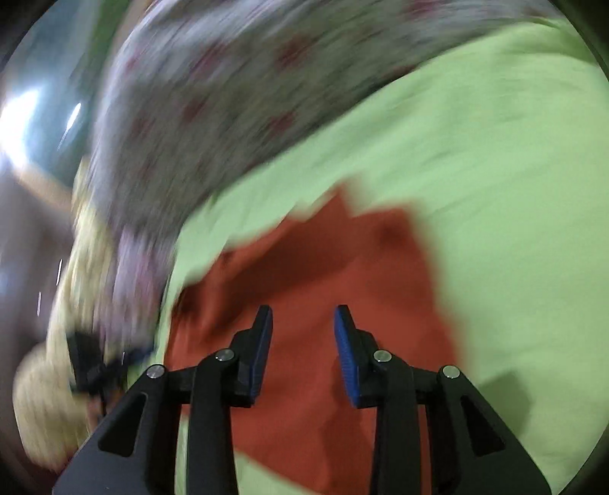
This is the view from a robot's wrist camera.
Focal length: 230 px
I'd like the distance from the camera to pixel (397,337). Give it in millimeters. Maybe 153 millimeters.
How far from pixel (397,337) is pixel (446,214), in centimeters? Best guess: 10.5 centimeters.
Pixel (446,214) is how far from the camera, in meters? Pixel (446,214) sits about 0.163 meters away.
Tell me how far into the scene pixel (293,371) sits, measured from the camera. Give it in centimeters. Maybe 20.7 centimeters.
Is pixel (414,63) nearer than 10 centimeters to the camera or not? No
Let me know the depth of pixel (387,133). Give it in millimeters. Looks like 225 millimeters.
